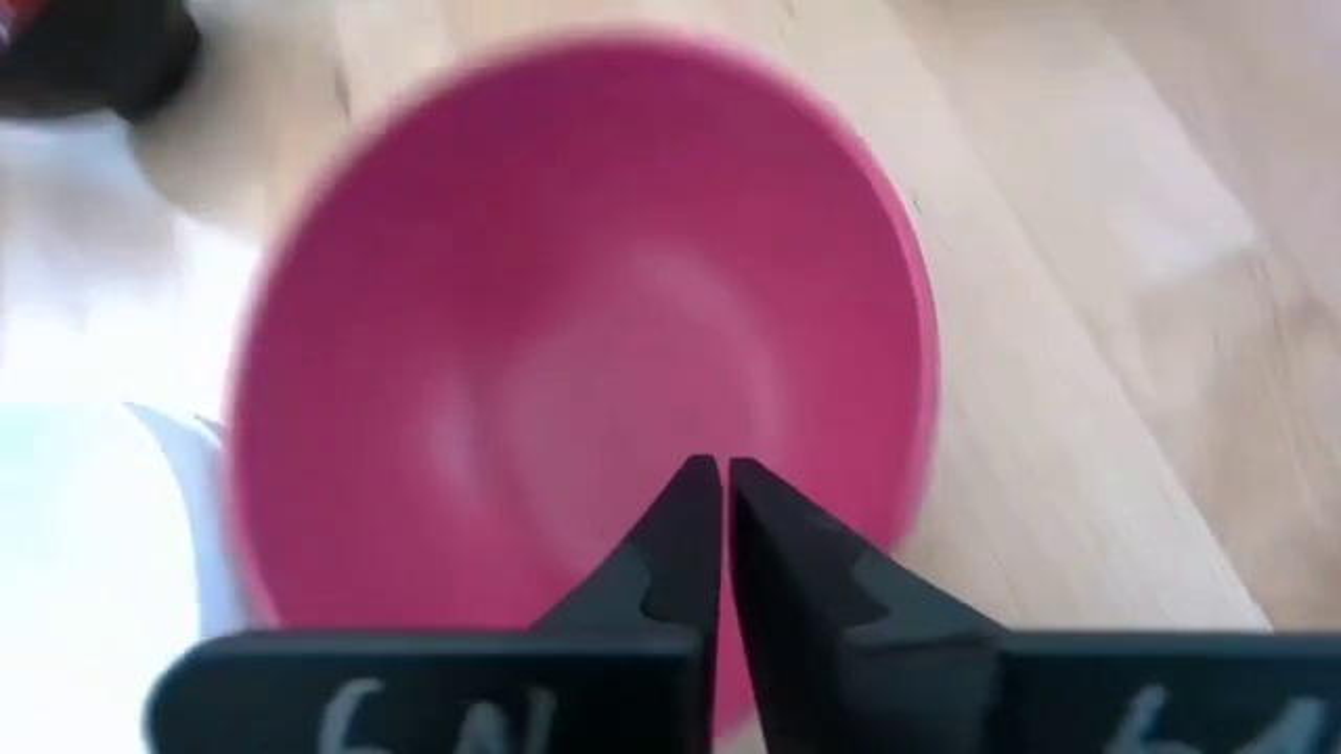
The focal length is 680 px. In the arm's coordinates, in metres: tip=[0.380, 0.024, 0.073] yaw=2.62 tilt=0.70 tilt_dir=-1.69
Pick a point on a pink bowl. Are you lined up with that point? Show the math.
Pink bowl: at (598, 290)
Spot straight below the gripper: (800, 523)
Gap right in the image ≈ -0.054 m
Gap up in the image ≈ 0.068 m
Image right, in the arm's axes = (cos(yaw), sin(yaw)) = (cos(2.62), sin(2.62)) = (-0.867, 0.498)
Image up, in the arm's axes = (-sin(yaw), cos(yaw)) = (-0.498, -0.867)
Move = gap right × image right + gap up × image up = -0.054 × (-0.867, 0.498) + 0.068 × (-0.498, -0.867) = (0.013, -0.086) m
New position = tip + move = (0.380, 0.024) + (0.013, -0.086) = (0.393, -0.062) m
Length of the move = √(0.013² + (-0.086)²) = 0.087 m
Lined up (within 0.02 m)? 0.087 ≥ 0.02, so no
